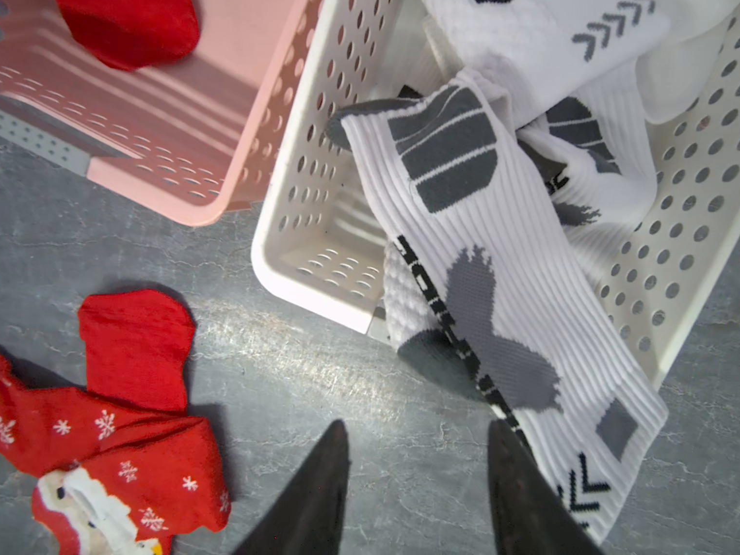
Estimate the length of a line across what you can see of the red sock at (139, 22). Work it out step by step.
Real span: about 7.9 cm
Edges: (66, 22), (197, 22)
Apparent span = 197 - 66 = 131 px
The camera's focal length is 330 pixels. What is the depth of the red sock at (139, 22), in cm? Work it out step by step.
Distance = focal length * real span / apparent span = 330 * 7.9 / 131 = 19.9 cm
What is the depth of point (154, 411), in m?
0.26
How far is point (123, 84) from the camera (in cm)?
22.4
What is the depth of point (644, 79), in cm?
19.2
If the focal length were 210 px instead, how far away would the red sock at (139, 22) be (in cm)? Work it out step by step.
Distance = focal length * real span / apparent span = 210 * 7.9 / 131 = 12.7 cm
